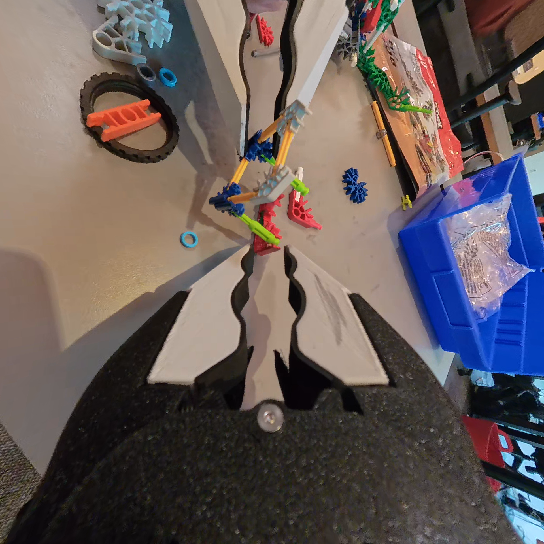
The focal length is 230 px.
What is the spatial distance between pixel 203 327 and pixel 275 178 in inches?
2.44

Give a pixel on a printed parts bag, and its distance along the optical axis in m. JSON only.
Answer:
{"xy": [418, 97], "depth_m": 0.392}

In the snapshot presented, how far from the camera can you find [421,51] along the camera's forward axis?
1.529ft

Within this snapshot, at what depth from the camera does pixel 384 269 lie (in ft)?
0.87

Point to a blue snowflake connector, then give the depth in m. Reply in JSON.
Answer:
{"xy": [354, 184], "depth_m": 0.241}

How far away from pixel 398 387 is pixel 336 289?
43 millimetres

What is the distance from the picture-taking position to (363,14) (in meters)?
0.23

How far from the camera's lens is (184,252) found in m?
0.13

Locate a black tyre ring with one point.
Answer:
(172, 129)

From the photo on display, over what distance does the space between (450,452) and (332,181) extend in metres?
0.22

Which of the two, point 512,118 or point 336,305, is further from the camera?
point 512,118

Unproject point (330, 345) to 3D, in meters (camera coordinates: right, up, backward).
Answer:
(0.019, -0.024, -0.073)

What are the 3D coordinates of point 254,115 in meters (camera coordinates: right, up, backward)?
(-0.014, 0.123, -0.179)

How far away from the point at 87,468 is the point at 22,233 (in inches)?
3.90

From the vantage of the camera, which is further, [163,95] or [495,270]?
[495,270]

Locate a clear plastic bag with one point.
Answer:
(480, 253)

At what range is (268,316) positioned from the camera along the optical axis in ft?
0.53

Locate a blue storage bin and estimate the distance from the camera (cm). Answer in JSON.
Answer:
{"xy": [471, 309], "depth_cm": 26.7}

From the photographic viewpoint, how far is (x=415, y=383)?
0.206 ft

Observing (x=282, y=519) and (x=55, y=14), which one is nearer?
(x=282, y=519)

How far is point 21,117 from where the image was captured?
99 mm

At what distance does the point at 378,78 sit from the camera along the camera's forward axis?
0.948 ft
